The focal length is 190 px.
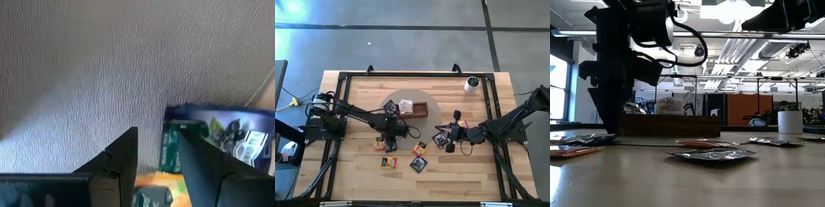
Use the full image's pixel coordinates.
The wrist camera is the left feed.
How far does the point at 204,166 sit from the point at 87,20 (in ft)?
0.30

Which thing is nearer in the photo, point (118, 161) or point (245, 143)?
point (118, 161)

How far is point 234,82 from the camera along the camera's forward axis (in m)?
0.11

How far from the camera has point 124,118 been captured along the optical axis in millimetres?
115

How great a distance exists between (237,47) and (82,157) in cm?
11.6

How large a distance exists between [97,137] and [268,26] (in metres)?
0.12

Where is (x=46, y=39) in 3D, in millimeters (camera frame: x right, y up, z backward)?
(-50, 35, -104)

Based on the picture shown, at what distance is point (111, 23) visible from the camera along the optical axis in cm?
10.0

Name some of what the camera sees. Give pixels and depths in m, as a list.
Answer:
- grey round mat (86,86): 0.111 m
- dark blue sachet (229,135): 0.108 m

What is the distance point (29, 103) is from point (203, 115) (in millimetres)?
105

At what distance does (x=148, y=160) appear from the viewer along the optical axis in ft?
0.40

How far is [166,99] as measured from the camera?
0.11 m

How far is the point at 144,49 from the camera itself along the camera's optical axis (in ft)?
0.34

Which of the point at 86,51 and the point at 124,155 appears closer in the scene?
the point at 124,155

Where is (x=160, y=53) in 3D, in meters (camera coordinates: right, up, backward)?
(0.013, 0.028, -0.103)

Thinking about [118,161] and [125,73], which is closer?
[118,161]

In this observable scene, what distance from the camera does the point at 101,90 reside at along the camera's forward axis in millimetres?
111

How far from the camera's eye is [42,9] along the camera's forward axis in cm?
10.0
